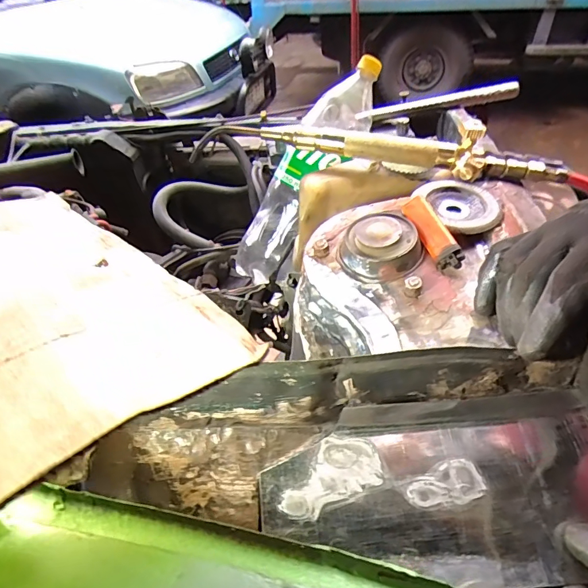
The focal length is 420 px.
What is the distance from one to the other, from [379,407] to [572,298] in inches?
5.29

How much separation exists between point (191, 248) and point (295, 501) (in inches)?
19.50

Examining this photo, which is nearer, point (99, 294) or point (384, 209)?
point (99, 294)

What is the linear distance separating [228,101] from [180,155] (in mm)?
1574

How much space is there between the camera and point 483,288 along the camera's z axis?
0.335 meters

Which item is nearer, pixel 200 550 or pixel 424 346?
pixel 200 550

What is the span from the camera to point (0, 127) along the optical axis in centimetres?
75.8

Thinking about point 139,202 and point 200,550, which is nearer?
point 200,550

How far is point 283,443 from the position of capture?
293 mm

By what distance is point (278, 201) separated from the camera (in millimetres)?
611

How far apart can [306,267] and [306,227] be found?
0.087 metres

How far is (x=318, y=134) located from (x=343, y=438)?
1.091ft

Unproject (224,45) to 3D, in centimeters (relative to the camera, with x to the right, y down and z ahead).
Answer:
(-39.8, -143.0, 242.6)

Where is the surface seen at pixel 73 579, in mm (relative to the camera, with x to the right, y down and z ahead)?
(-71, 93, 137)

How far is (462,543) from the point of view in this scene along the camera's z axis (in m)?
0.263

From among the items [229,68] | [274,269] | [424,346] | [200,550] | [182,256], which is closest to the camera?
[200,550]

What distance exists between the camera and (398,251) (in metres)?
0.368

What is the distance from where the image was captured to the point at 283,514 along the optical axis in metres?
0.275

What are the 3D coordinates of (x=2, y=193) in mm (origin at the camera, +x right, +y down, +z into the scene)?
(-453, -157, 657)

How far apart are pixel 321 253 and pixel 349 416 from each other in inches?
6.51

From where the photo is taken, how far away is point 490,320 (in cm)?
33.7

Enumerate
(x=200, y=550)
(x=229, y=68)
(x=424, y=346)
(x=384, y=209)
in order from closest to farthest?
(x=200, y=550) < (x=424, y=346) < (x=384, y=209) < (x=229, y=68)

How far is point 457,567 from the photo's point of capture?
0.258 m
